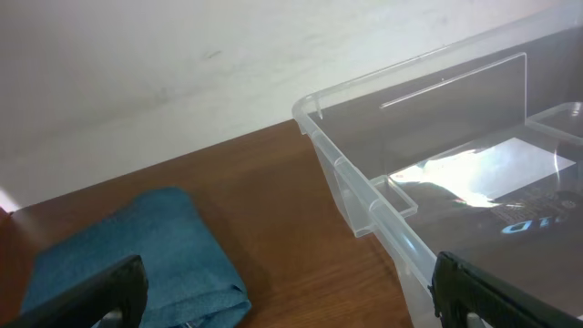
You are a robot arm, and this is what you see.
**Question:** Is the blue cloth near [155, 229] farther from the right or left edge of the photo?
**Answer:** Right

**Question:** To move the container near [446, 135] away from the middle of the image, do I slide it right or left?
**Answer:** Right

